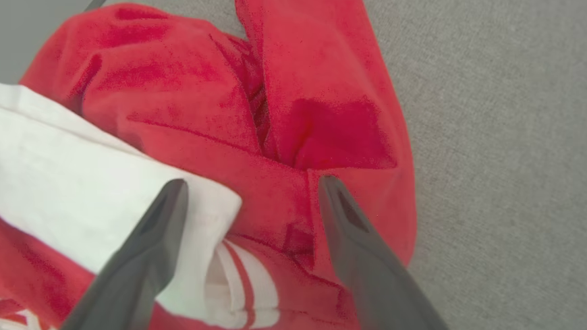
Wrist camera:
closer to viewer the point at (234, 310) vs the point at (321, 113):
the point at (234, 310)
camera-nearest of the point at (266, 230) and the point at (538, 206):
the point at (266, 230)
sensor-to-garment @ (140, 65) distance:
14 cm
